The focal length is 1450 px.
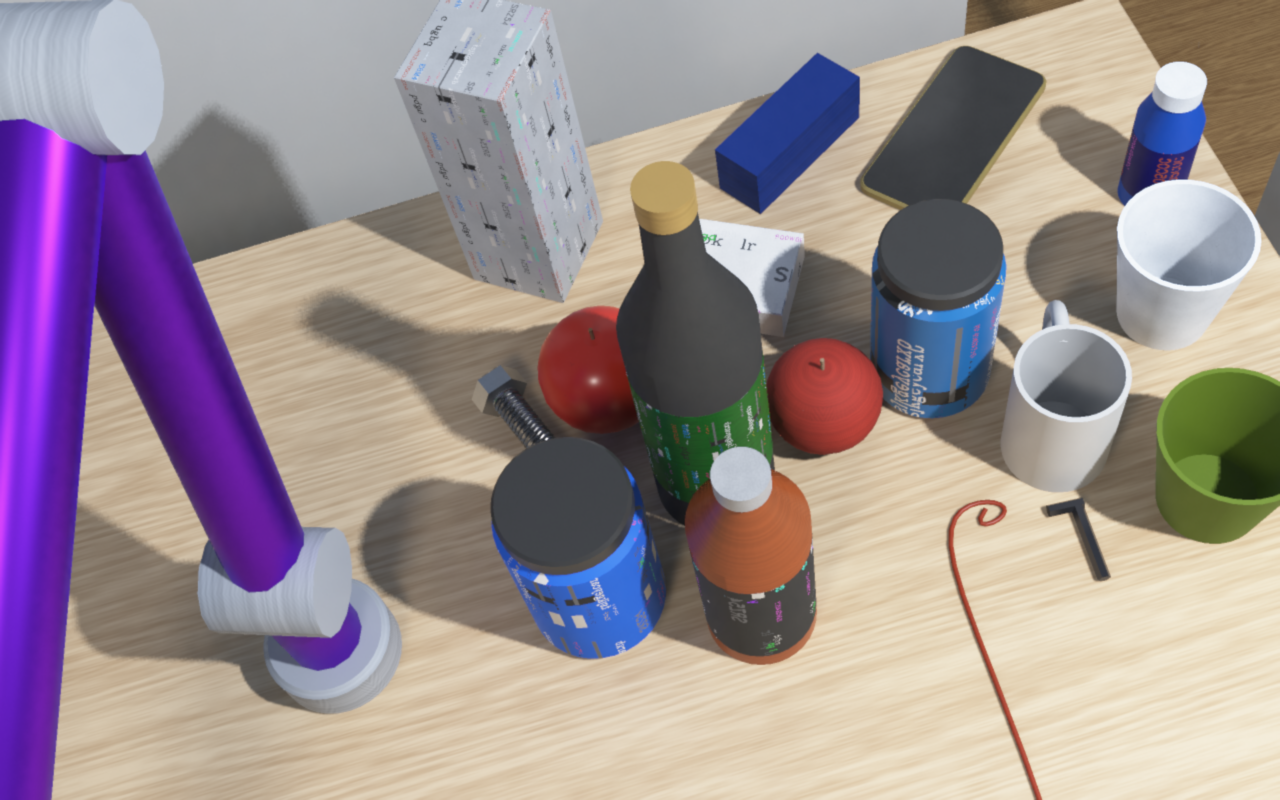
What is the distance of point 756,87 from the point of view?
1.483 metres

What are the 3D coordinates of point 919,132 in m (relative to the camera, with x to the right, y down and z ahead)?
(0.199, -0.191, 1.036)

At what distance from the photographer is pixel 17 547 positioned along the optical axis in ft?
1.845

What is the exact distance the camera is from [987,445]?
0.916 m

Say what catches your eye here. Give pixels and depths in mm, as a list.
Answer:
- block (788, 133): 1005 mm
- jar (936, 306): 819 mm

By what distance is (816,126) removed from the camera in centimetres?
101.6

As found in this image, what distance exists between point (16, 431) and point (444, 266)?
0.504m

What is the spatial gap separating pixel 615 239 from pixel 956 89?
0.887 feet

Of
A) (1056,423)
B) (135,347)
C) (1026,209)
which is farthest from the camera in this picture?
(1026,209)

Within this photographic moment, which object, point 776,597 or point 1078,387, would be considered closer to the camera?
point 776,597

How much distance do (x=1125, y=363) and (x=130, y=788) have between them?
25.17 inches

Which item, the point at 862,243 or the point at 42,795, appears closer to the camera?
the point at 42,795

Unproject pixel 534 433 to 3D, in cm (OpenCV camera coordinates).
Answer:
(-6.8, 2.2, 93.5)

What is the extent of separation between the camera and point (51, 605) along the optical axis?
576 millimetres

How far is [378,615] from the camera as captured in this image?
87.3cm

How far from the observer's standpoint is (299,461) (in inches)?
38.39

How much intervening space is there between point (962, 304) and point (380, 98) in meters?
0.723

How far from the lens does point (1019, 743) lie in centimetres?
81.9
